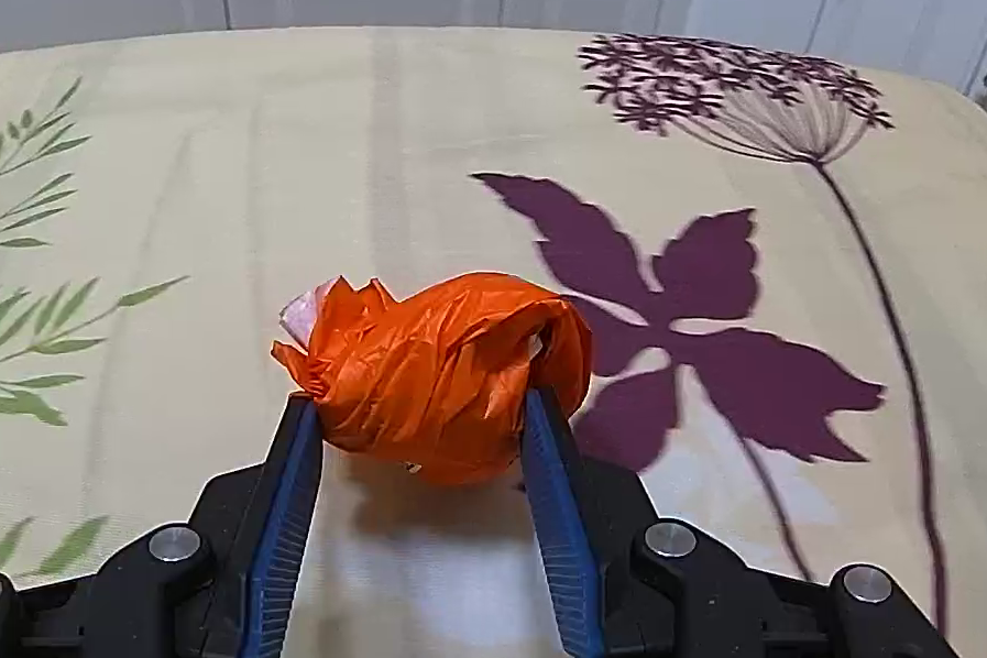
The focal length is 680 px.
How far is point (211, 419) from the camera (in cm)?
15.5
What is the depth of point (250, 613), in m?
0.068
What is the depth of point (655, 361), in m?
0.172
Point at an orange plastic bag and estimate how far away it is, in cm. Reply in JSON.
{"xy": [425, 380], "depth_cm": 10.8}
